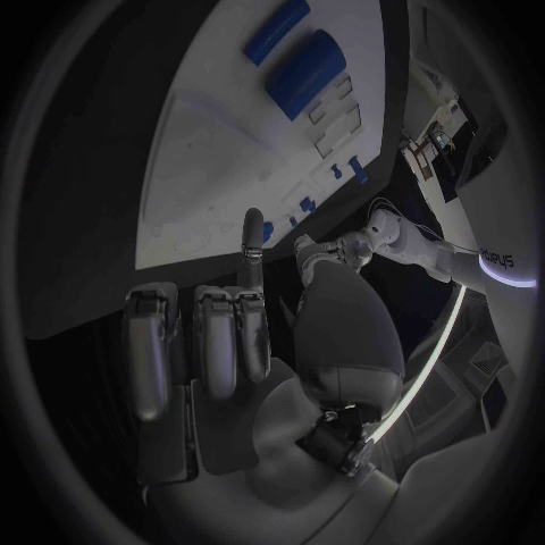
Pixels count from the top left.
### What's the z-distance of pixel [320, 209] from the camera? Roughly is fine.
about 406 millimetres

### How far off is pixel [290, 127] from whoever took this picture? Roughly is fine.
about 138 millimetres

### Check which of pixel [196, 152] and pixel [191, 196] is farther from the camera.
pixel [191, 196]

### How much more distant than pixel [141, 251] is pixel [215, 245]? Roughly is fine.
about 103 millimetres

### Does pixel [156, 148] fall at a range of less than 40 millimetres from the camera?
no

### distance pixel [191, 196] and pixel [141, 251]
Roughly is fine.
about 106 millimetres

